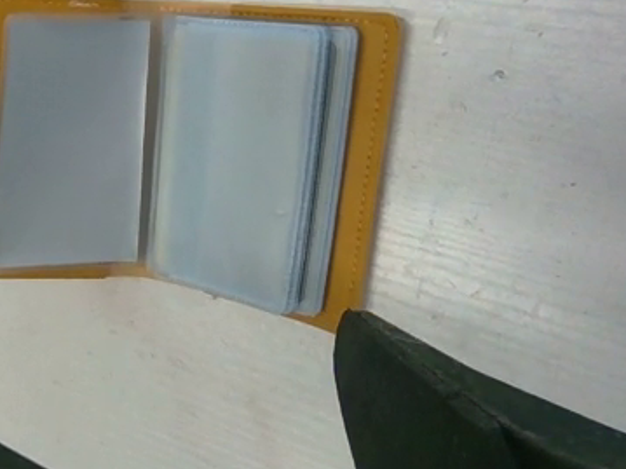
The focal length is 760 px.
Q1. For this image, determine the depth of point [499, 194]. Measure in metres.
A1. 0.24 metres

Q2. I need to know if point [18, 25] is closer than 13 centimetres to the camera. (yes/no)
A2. no

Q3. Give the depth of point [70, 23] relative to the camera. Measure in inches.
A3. 9 inches

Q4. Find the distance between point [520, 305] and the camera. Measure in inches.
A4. 10 inches

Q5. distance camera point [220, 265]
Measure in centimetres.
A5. 26 centimetres

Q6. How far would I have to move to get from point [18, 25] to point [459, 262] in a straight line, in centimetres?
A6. 16 centimetres

